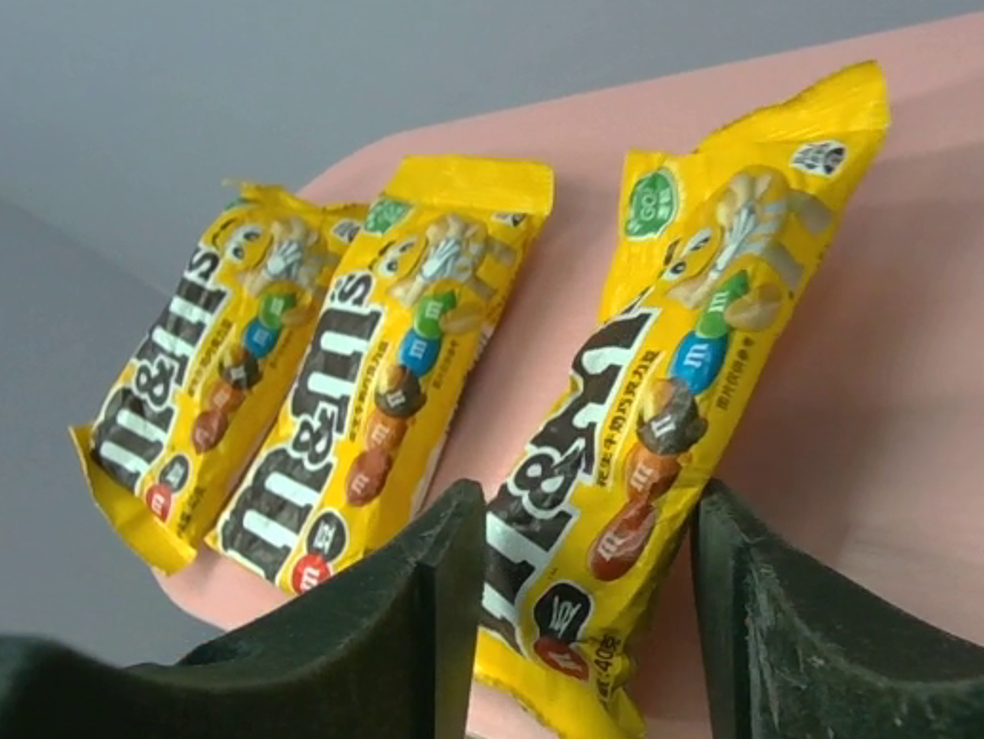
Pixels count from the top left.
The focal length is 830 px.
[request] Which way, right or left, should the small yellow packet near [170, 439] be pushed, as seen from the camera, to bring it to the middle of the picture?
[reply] Right
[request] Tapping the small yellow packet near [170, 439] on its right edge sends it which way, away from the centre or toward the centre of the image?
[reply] Away from the centre
